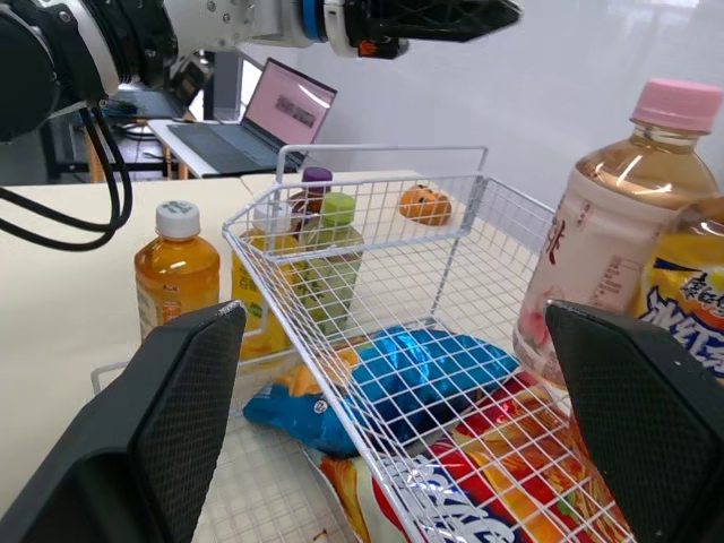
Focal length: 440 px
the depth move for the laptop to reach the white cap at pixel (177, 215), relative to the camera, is closer
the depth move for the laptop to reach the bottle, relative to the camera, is closer
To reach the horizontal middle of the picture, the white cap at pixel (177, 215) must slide right.
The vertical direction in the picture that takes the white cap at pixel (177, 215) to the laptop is up.
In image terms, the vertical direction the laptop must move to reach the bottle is down.
